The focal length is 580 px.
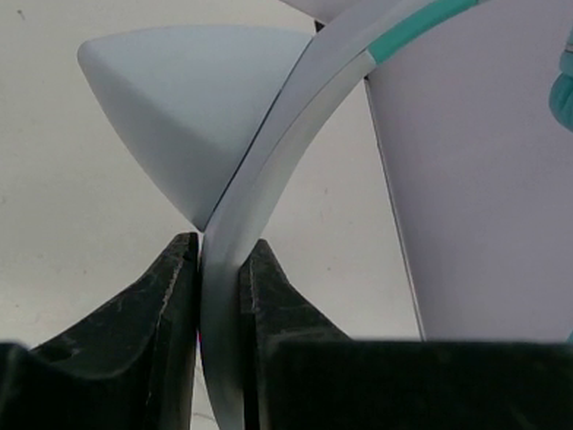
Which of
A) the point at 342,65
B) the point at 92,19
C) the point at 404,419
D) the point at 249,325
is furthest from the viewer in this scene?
the point at 92,19

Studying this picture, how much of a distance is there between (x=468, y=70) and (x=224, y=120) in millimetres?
877

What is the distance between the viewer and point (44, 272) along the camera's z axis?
0.454 metres

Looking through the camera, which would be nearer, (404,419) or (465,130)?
(404,419)

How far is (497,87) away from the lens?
89.2cm

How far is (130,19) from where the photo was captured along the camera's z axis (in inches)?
23.45

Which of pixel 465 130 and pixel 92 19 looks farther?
pixel 465 130

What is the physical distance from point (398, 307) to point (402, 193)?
0.214m

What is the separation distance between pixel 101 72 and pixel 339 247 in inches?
26.01

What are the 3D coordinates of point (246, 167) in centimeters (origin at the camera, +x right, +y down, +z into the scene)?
(-0.9, -1.0, 12.4)

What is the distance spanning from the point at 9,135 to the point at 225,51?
1.303 feet

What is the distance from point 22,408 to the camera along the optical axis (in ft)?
0.130

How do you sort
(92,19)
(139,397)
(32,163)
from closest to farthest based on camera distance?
1. (139,397)
2. (32,163)
3. (92,19)

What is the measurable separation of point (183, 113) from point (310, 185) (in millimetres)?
640

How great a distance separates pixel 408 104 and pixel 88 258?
662 mm

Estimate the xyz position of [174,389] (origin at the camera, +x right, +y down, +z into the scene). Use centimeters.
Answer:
(-1.8, 2.8, 9.4)

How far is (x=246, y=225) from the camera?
0.413 feet

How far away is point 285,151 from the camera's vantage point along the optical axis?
4.83 inches

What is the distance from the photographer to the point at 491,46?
901mm

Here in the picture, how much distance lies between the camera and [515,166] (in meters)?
0.868

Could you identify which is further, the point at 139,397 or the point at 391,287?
the point at 391,287

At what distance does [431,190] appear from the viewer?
945 mm

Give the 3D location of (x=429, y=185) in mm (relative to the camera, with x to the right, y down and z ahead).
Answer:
(230, -50, 949)
